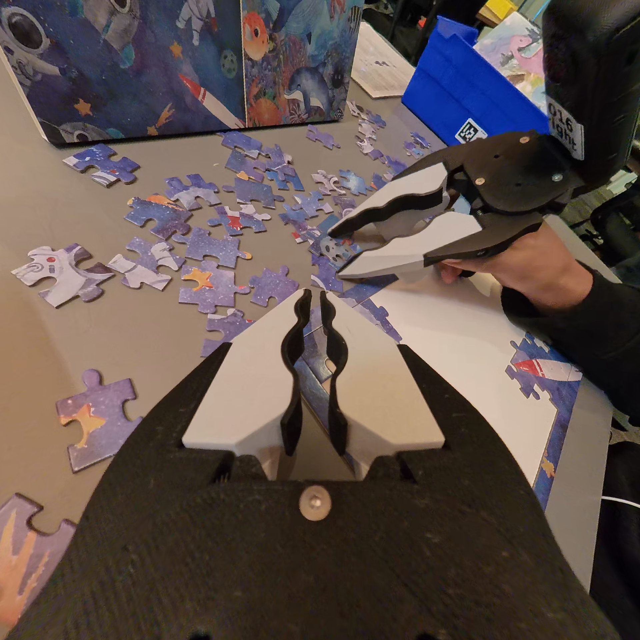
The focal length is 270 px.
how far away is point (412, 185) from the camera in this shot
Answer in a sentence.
The camera sees point (412, 185) at a depth of 20.8cm.
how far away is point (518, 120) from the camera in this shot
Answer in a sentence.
The camera sees point (518, 120) at a depth of 38.5cm.
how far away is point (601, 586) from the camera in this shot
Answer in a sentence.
The camera sees point (601, 586) at a depth of 18.9cm.
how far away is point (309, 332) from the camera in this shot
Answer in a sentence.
The camera sees point (309, 332) at a depth of 18.4cm.
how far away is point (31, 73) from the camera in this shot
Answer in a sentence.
The camera sees point (31, 73) at a depth of 14.5cm.
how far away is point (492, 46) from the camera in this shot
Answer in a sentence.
The camera sees point (492, 46) at a depth of 48.6cm.
